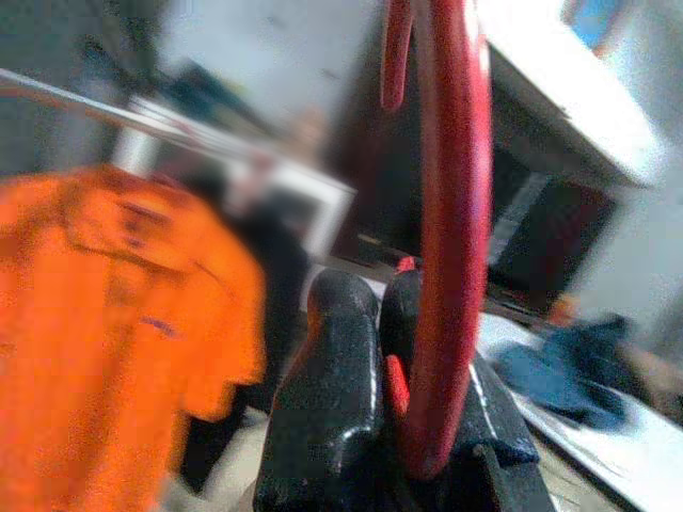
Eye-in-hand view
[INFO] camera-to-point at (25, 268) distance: 55.5 centimeters
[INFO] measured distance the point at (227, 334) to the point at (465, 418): 64.0 centimeters
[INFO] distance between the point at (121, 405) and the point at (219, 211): 32.6 centimeters
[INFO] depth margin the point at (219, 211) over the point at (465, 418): 63.6 centimeters
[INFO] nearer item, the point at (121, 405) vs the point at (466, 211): The point at (466, 211)
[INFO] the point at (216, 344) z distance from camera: 66.1 centimeters
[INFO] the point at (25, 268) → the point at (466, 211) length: 65.9 centimeters
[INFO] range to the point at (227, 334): 66.3 centimeters
